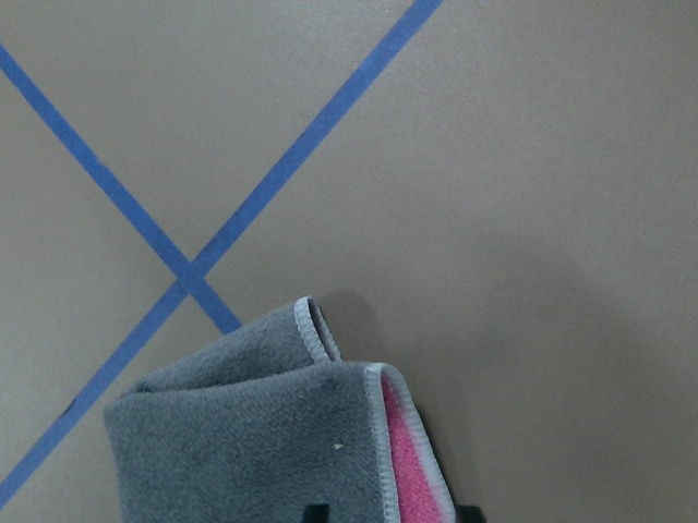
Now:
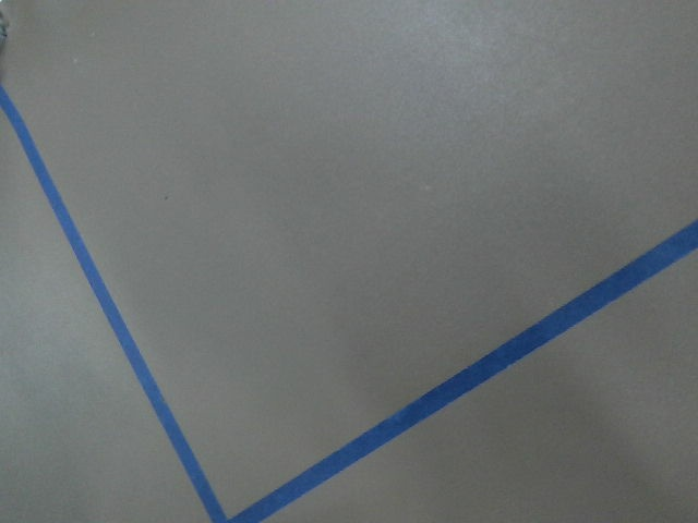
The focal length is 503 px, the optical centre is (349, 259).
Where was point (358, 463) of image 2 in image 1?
[327, 143]
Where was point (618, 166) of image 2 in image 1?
out of view
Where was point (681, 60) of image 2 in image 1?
out of view
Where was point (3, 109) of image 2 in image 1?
out of view
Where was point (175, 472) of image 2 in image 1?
[122, 240]
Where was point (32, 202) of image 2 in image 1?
out of view
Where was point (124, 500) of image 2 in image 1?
[69, 296]
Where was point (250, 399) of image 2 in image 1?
[196, 125]
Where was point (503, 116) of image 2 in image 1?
out of view
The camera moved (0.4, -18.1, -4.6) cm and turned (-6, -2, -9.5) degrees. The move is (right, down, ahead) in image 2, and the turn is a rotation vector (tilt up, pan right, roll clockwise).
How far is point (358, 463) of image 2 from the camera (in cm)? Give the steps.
Same point in image 1: (327, 143)
Lens distortion: small
Corrected for the turn = (327, 143) rotated by (6, 2, 9.5) degrees = (369, 86)
Parallax in y = 86 - 463 = -377 px
Pixels from centre = 86 - 259 = -173 px
Depth = (focal length · move down - pixels from centre · move ahead) / parallax = (503 · (-18.1) - (-173) · (-4.6)) / (-377) = (-9104.3 - 795.8) / (-377) = -9900.1 / (-377) = 26.3 cm
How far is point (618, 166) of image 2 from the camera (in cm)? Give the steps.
Same point in image 1: out of view, so can't triangulate
Depth ≈ 22.9 cm
